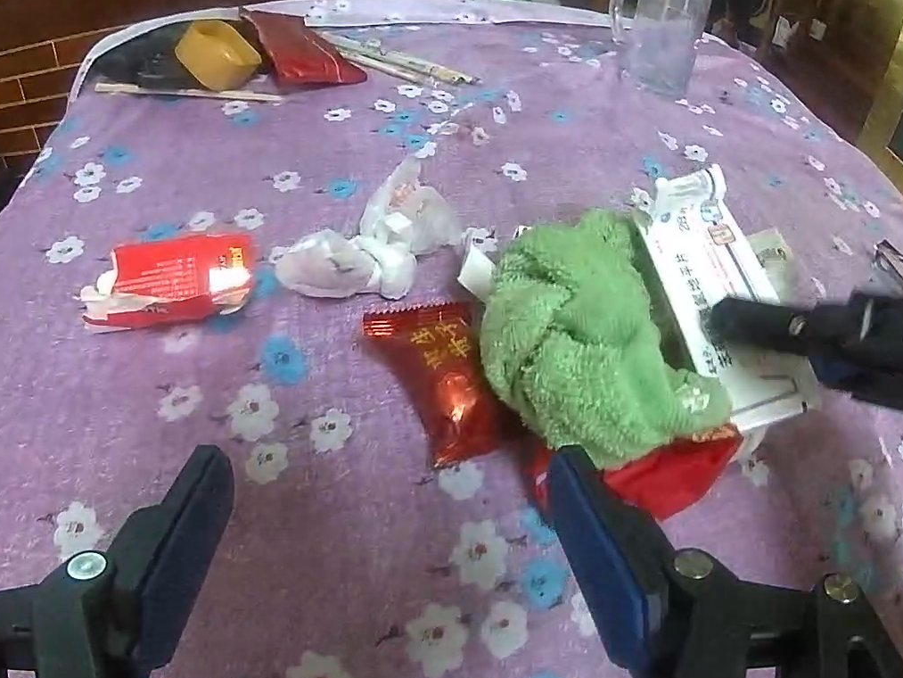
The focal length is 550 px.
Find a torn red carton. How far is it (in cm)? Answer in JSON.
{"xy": [177, 279], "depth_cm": 26.2}
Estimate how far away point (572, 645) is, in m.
0.17
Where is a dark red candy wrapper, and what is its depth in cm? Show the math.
Pixel: (449, 379)
Edge pixels: (412, 308), (469, 458)
Span in the image = √((469 − 412)² + (458 − 308)²) = 160 px
Physical span ≈ 6.8 cm
Depth = focal length × physical span ÷ span in the image = 550 × 6.8 ÷ 160 = 23.4 cm
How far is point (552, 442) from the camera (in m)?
0.17
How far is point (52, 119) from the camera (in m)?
0.81
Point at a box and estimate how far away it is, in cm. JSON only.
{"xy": [699, 272], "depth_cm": 20.7}
